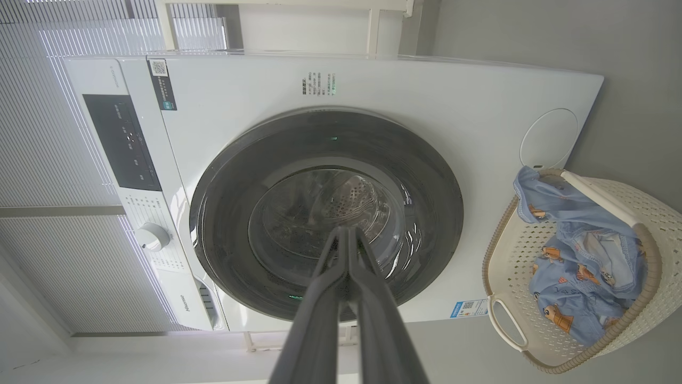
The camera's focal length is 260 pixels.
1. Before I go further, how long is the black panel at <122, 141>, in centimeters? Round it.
15cm.
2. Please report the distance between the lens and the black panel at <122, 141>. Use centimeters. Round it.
38cm.
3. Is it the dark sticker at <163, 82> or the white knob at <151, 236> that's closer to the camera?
The dark sticker.
